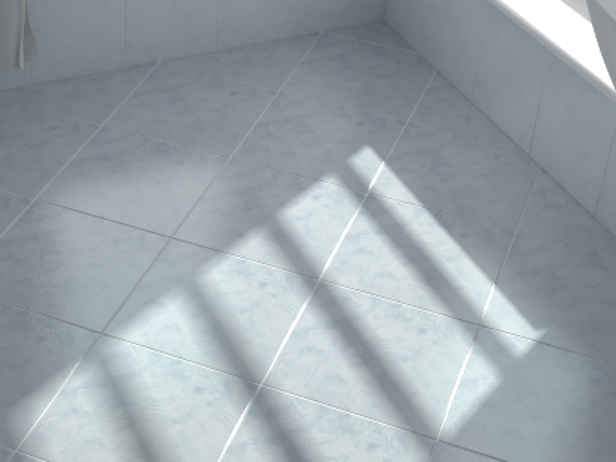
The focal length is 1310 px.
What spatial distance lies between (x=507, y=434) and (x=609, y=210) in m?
0.70

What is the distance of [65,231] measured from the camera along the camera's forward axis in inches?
110

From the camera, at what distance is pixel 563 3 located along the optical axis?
3.04 m

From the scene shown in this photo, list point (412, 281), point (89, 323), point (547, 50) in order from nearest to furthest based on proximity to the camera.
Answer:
point (89, 323)
point (412, 281)
point (547, 50)

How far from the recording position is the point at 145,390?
7.97 feet

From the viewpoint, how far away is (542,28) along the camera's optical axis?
294 centimetres

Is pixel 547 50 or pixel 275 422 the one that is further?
pixel 547 50

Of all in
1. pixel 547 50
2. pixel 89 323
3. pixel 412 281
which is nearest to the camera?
pixel 89 323

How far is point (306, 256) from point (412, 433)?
0.52m

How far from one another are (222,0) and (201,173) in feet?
1.94

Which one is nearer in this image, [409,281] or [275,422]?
[275,422]

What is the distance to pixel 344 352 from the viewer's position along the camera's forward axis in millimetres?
2555

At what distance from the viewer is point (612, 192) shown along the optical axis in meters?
2.88

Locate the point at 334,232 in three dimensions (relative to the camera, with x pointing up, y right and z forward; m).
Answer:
(0.00, 0.06, 2.85)

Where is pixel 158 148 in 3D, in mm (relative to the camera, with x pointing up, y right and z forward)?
(194, -351, 3062)

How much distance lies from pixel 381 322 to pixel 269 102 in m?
0.83

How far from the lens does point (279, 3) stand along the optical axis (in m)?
3.44

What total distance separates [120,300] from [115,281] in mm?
60

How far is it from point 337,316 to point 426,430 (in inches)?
12.9

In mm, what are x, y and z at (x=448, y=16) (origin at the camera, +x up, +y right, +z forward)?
(540, 351, 3321)

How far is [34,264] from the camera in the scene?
2.69 meters

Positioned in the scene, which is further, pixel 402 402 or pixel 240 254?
pixel 240 254

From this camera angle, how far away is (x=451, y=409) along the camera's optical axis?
246 cm
